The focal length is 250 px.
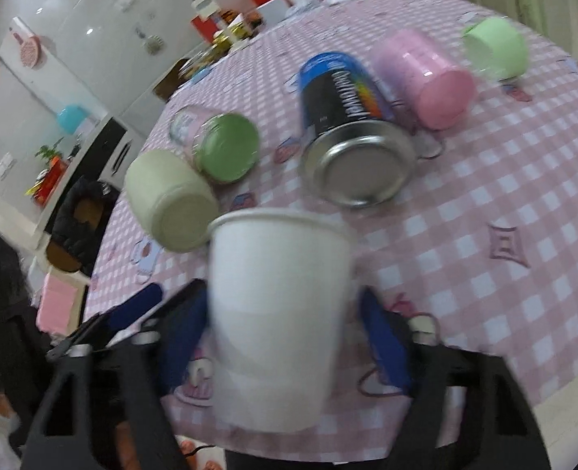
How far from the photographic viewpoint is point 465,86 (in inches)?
4.40

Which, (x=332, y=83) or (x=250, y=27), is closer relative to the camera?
(x=332, y=83)

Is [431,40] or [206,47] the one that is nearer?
[431,40]

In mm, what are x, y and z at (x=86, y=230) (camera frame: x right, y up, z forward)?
(-842, 11, 795)

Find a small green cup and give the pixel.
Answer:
[494, 48]

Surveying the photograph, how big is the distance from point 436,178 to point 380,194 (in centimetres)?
4.4

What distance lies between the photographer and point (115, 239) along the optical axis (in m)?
0.352

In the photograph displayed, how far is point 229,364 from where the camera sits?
9.2 centimetres

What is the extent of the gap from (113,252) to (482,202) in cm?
45.5

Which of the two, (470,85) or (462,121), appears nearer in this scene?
(470,85)

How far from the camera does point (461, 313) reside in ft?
0.322

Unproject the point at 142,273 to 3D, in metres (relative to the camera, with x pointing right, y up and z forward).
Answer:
(-0.170, -0.046, 0.255)

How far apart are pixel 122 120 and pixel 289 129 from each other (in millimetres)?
1577

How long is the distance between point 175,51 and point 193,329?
1417 millimetres

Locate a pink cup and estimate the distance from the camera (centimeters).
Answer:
(427,78), 11.5 centimeters

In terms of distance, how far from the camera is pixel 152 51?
909 mm

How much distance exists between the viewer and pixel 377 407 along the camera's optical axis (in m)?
0.097

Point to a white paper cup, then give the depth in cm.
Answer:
(278,309), 8.9 cm

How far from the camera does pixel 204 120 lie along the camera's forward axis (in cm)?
19.4

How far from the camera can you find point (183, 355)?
0.079 meters
